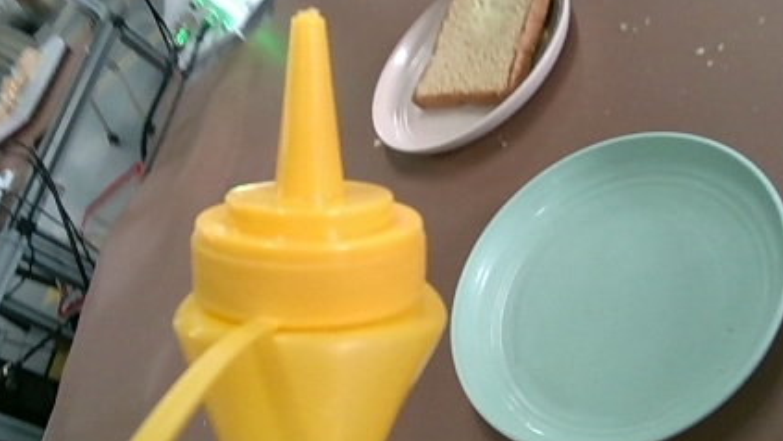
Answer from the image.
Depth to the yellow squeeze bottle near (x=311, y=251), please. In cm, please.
10.6
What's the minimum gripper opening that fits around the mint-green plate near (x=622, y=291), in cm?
19.3
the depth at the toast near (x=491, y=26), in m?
0.586
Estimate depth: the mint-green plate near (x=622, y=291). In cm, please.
40.9
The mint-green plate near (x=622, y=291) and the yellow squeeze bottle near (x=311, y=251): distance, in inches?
13.4
